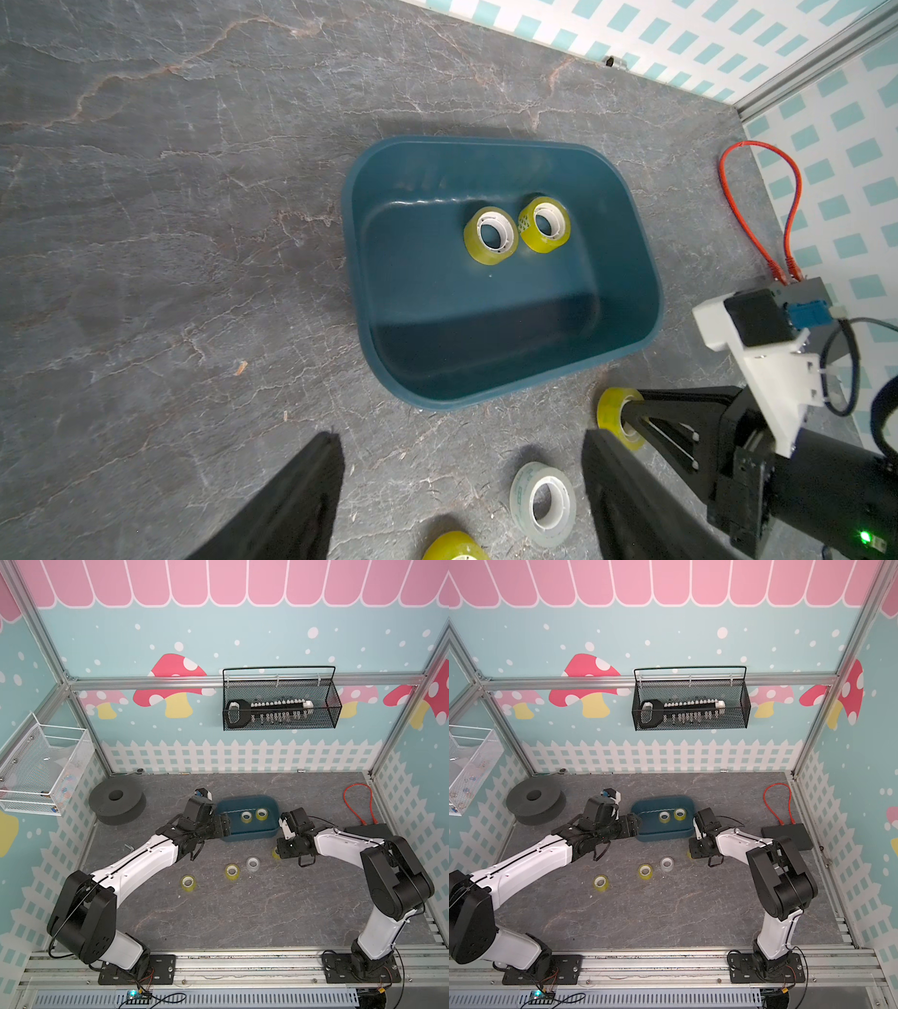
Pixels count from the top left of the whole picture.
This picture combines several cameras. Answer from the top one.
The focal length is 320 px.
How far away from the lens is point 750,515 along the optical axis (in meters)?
0.191

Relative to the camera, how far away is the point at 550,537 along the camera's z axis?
0.230 m

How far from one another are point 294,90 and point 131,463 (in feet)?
0.842

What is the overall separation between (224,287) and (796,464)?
373mm

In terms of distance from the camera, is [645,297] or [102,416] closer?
[102,416]

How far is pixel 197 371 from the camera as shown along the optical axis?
0.658 ft

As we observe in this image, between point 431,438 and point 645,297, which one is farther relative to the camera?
point 645,297

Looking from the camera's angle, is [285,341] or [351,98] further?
[351,98]

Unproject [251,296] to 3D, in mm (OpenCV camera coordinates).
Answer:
(-132, 9, 219)

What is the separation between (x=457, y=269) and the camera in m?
0.274

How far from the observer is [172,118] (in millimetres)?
228

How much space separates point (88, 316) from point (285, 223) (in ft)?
0.378

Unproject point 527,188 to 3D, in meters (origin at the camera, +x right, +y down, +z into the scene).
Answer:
(0.077, -0.083, 0.309)

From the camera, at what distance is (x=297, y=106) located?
0.262 m

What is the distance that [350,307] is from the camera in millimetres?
240

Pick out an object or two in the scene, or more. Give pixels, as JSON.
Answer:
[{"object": "teal storage box", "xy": [351, 269]}]

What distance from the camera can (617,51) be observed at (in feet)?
1.509

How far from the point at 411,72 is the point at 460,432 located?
31.1cm
